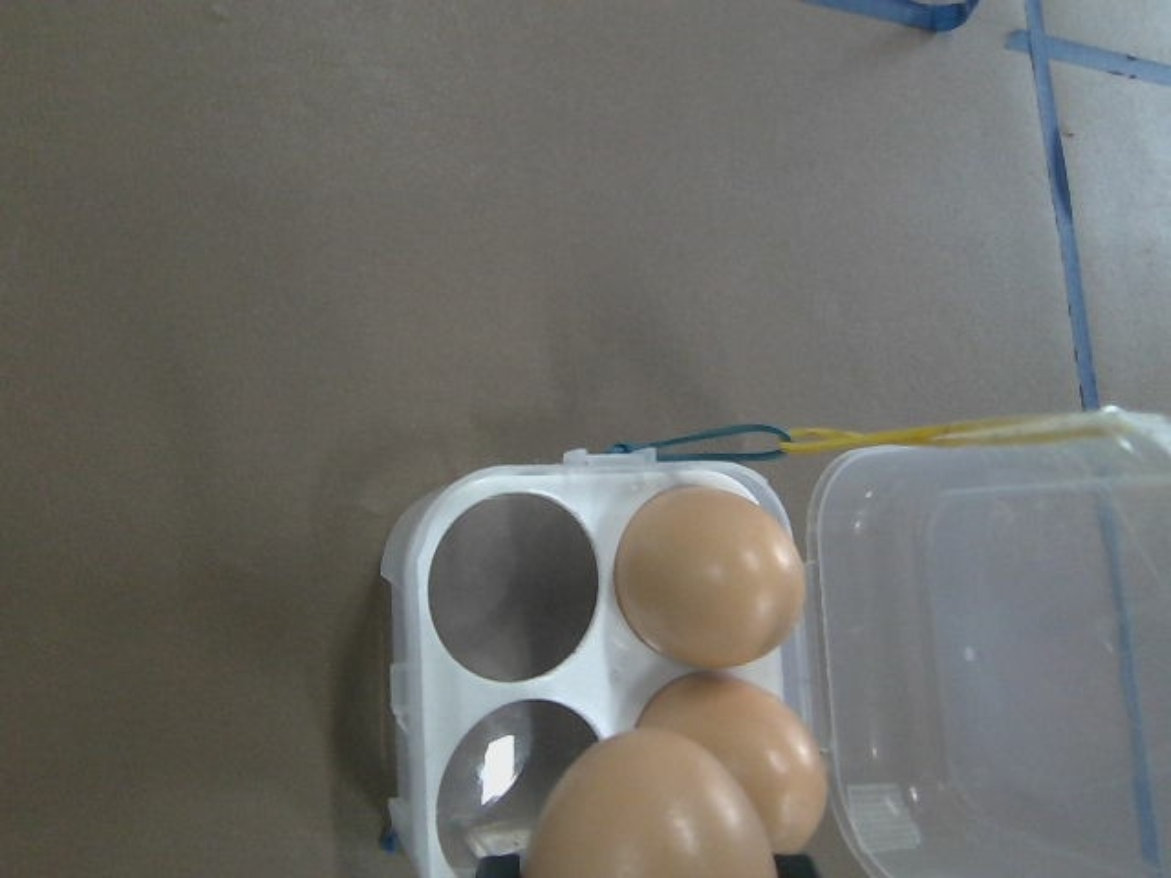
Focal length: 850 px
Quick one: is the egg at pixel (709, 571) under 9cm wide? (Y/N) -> Y
